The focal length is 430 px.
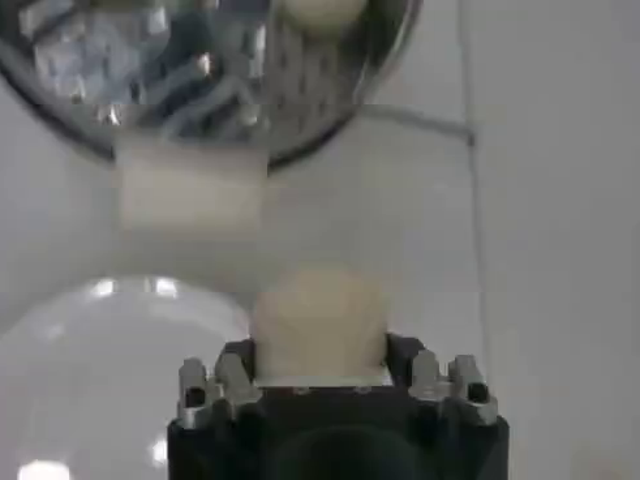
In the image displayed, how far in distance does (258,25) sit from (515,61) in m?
0.31

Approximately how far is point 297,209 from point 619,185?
0.29 m

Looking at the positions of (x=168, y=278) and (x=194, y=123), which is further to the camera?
(x=168, y=278)

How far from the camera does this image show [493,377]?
0.50 meters

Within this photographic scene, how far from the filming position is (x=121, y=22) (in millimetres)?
291

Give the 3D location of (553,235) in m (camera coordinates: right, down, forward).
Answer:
(0.232, -0.004, 0.431)

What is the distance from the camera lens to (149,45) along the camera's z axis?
0.29m

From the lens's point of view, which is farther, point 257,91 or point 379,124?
point 379,124

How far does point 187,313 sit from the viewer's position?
15.44 inches

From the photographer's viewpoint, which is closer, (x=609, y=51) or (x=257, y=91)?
(x=257, y=91)

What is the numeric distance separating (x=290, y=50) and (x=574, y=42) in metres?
0.28

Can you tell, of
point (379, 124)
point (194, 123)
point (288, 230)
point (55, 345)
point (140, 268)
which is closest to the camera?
point (194, 123)

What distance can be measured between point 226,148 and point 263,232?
0.21 metres

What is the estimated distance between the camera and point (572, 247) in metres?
0.41

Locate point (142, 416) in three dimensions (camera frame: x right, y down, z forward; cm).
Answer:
(-16.3, 16.2, 37.9)

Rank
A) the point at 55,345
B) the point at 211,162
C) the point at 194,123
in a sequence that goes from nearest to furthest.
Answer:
the point at 211,162, the point at 194,123, the point at 55,345

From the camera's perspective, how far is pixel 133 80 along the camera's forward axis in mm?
286

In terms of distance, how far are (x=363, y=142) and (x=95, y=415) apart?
1.286 ft

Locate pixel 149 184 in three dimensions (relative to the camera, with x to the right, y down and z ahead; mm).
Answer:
(-95, -31, 232)

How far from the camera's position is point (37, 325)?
34.9 cm

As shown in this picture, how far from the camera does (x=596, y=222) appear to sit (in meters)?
0.39

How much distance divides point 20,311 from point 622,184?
1.762ft

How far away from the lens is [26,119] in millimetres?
399
